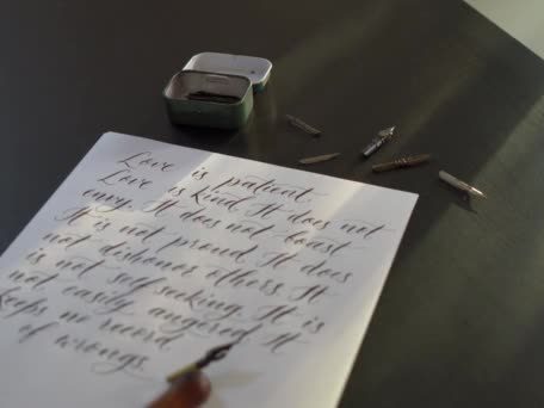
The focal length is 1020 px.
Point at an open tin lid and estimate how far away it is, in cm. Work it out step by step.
Pixel: (233, 67)
Edge pixels: (189, 60), (270, 73)
Span in pixels = sqrt((270 - 189)^2 + (73 - 60)^2) = 82 px
True span: about 5.8 cm
Depth = focal length * true span / span in pixels = 1020 * 5.8 / 82 = 72.1 cm
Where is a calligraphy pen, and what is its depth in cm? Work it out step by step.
Pixel: (202, 362)
Edge pixels: (166, 381), (235, 342)
Span in pixels = sqrt((235 - 166)^2 + (381 - 342)^2) = 79 px
True span: about 4.3 cm
Depth = focal length * true span / span in pixels = 1020 * 4.3 / 79 = 55.5 cm
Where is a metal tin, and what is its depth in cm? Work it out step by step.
Pixel: (209, 107)
Edge pixels: (164, 96), (253, 103)
Span in pixels = sqrt((253 - 164)^2 + (103 - 96)^2) = 89 px
True span: about 6.0 cm
Depth = focal length * true span / span in pixels = 1020 * 6.0 / 89 = 68.8 cm
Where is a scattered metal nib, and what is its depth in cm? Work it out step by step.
Pixel: (402, 162)
Edge pixels: (372, 170), (430, 156)
Span in pixels = sqrt((430 - 372)^2 + (170 - 156)^2) = 60 px
True span: about 3.9 cm
Depth = focal length * true span / span in pixels = 1020 * 3.9 / 60 = 66.3 cm
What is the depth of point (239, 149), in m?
0.68
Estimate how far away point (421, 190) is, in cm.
65.6
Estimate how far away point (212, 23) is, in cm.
77.7
